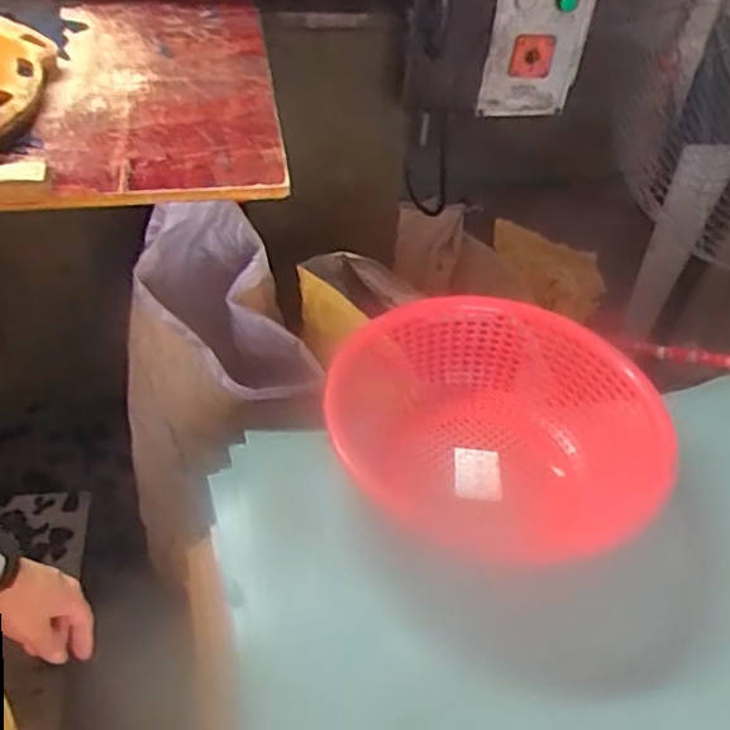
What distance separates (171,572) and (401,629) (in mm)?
730

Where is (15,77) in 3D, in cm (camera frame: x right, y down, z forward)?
(-34.9, -28.7, 75.7)

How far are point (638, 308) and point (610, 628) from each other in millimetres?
1136

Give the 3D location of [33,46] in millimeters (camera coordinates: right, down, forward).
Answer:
(-357, -343, 817)

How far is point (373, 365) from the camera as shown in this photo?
2.694 feet

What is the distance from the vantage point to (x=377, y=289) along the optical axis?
1190 mm

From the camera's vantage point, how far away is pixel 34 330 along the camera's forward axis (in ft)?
4.571

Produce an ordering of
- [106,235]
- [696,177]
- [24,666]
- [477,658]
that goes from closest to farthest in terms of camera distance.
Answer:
[477,658] < [106,235] < [24,666] < [696,177]

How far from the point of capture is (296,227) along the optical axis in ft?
4.126

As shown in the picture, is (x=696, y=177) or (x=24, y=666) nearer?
(x=24, y=666)

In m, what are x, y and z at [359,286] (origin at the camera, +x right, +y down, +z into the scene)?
(-0.008, -0.126, 1.192)

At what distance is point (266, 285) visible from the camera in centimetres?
108.0

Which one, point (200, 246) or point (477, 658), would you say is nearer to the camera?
point (477, 658)

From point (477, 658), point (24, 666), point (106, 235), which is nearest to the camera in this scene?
point (477, 658)

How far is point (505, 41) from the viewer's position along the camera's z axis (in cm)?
105.7

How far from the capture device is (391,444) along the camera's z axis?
835mm

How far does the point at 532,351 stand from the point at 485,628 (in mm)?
312

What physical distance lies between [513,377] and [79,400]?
3.381 ft

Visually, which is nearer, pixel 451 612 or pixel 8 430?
pixel 451 612

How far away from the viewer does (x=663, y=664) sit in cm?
73.4

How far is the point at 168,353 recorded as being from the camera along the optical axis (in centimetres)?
97.9

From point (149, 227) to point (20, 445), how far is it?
2.531ft

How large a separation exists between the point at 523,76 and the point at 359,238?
36.6cm
